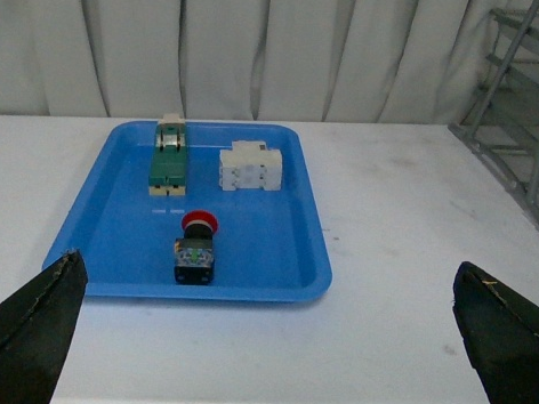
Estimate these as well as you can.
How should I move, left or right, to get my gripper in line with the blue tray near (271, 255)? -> I'm going with right.
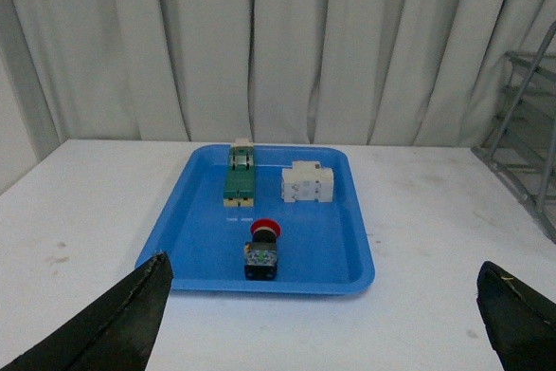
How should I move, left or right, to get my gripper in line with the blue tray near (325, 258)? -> I'm going with right.
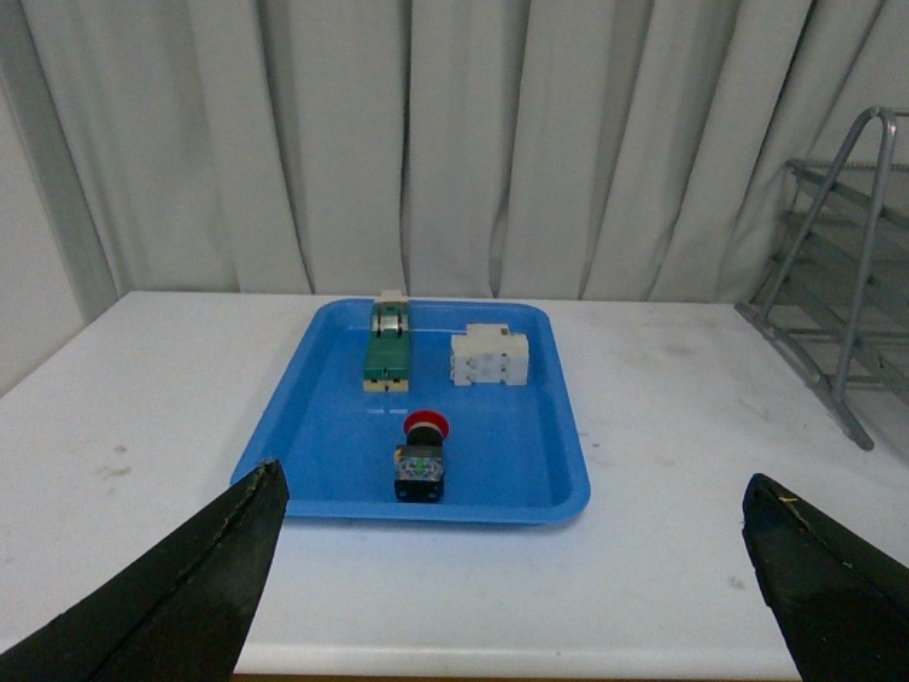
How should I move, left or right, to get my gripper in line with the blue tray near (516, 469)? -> I'm going with right.
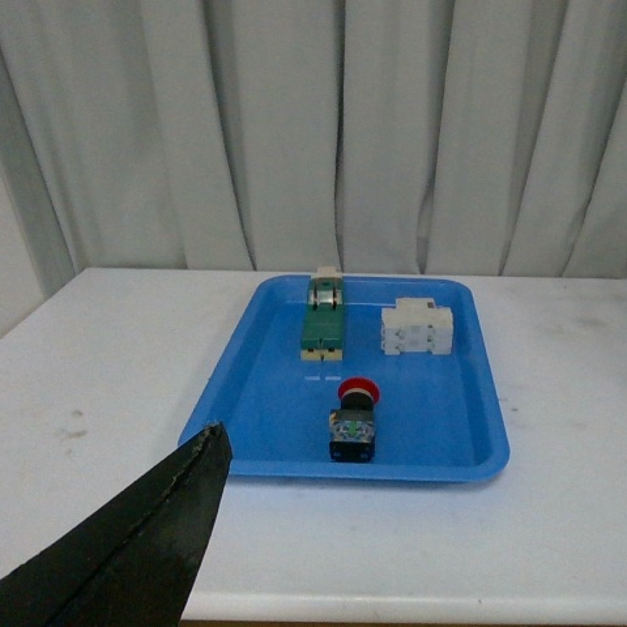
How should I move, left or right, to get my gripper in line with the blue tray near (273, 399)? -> I'm going with left.
